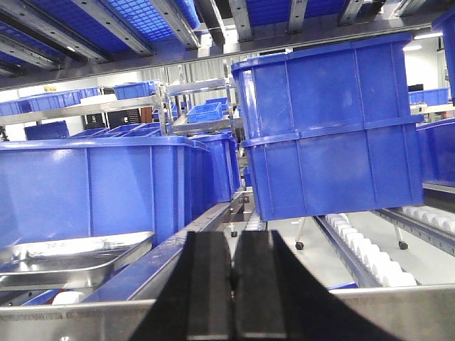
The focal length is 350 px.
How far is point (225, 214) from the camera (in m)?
0.857
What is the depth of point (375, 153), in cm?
66.6
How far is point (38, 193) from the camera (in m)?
0.547
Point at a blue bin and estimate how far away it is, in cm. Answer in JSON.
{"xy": [324, 87], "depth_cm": 67.9}
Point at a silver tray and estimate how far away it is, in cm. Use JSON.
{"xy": [70, 256], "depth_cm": 48.5}
